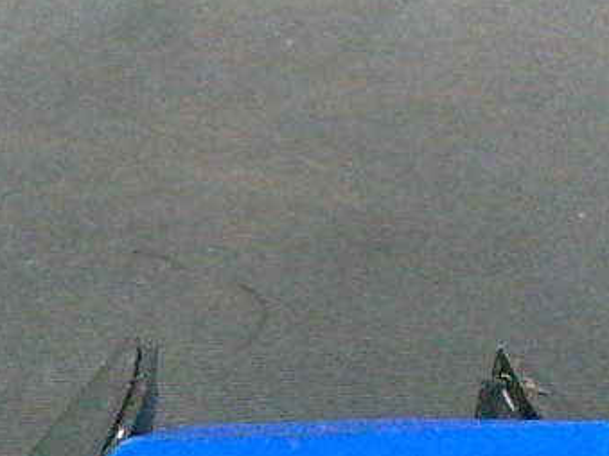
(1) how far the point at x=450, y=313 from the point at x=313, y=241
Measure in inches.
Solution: 3.4
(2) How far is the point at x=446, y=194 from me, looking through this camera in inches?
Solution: 17.6
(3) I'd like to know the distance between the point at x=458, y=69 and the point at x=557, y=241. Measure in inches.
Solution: 7.3
